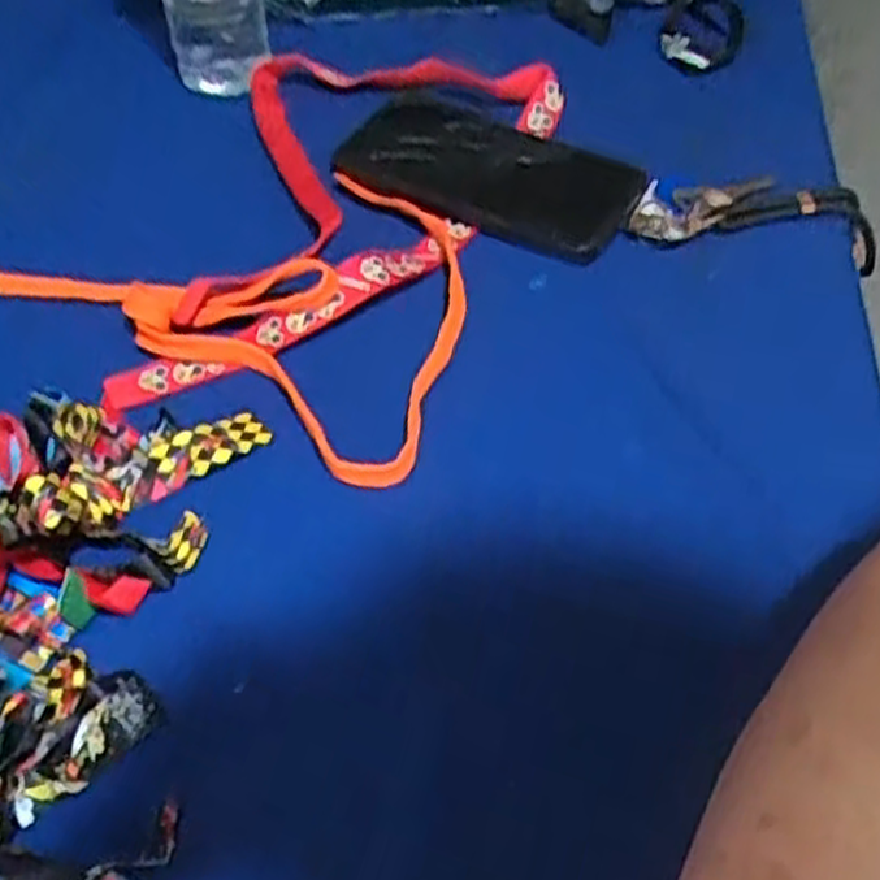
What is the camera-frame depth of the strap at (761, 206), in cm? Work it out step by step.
Edge pixels: (632, 209), (877, 247)
Real span parallel to the image plane ≈ 13.5 cm
Span in pixels = sqrt((877 - 632)^2 + (247 - 209)^2) = 248 px
Focal length ≈ 1040 px
Depth = focal length * real span / span in pixels = 1040 * 13.5 / 248 = 56.6 cm
